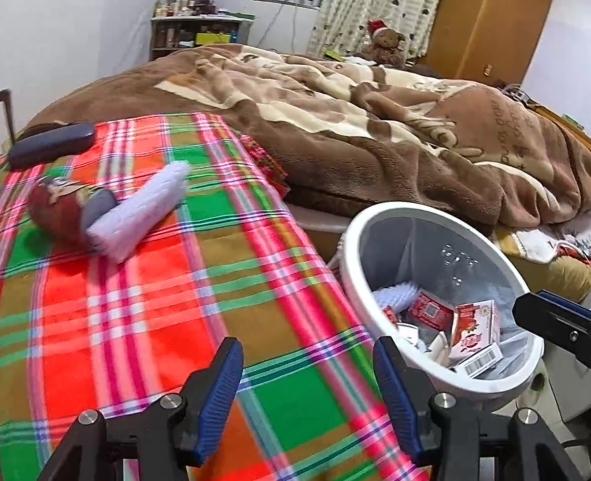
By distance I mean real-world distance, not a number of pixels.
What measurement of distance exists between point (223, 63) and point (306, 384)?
118.4 cm

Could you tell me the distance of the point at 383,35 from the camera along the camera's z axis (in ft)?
6.48

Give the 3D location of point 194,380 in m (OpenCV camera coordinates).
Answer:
(-0.034, 0.045, 0.086)

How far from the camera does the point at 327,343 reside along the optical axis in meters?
0.19

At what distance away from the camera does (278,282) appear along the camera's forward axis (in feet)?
0.73

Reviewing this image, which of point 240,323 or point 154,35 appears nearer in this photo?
point 240,323

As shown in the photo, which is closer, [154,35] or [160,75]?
[160,75]

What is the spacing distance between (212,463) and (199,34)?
8.128ft

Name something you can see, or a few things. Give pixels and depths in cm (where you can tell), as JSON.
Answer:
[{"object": "white trash bin", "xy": [362, 236]}, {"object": "white foam sleeve", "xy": [140, 212], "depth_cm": 21.0}, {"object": "dark case", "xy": [50, 145]}, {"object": "plaid tablecloth", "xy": [130, 323], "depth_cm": 17.1}, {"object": "brown blanket", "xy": [410, 130], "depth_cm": 84.6}]

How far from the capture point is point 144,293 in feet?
0.63

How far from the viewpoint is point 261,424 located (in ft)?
0.47

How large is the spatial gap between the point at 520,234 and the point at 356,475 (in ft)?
2.68

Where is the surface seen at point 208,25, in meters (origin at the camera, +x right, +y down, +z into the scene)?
(-0.701, -1.713, 1.824)

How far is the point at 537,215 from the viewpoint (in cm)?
71.4

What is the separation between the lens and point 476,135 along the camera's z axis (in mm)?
768

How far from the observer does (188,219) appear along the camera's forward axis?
255 millimetres

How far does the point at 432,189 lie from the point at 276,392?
0.55m
